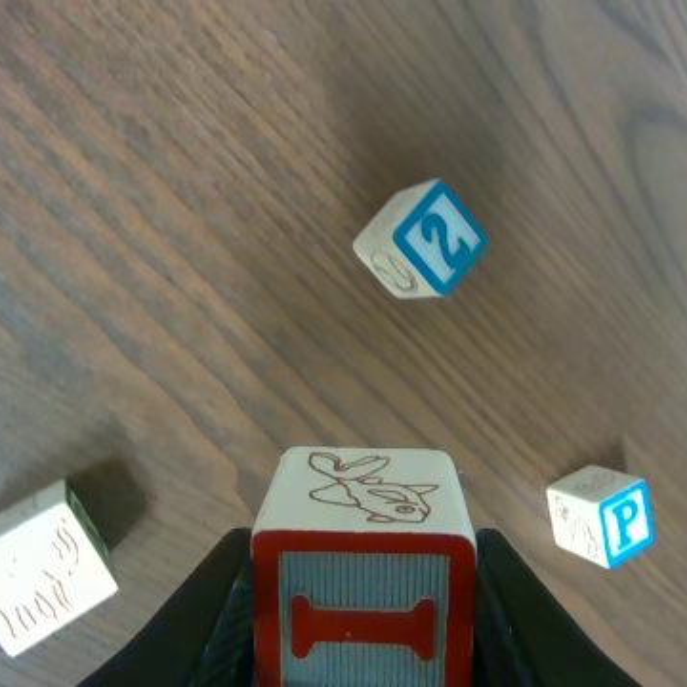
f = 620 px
Treated as a south-up map, would the cube located at (422, 241) lie to the south of the block located at (363, 537)?
a) no b) yes

b

Suppose a depth sensor's output is colored so far things are bright and near things are dark. Which of the block located at (363, 537) or the cube located at (422, 241) shows up brighter?
a) the cube b) the block

a

Stretching a string straight from the camera to each, which of the block located at (363, 537) or the cube located at (422, 241) needs less string?
a) the block b) the cube

a

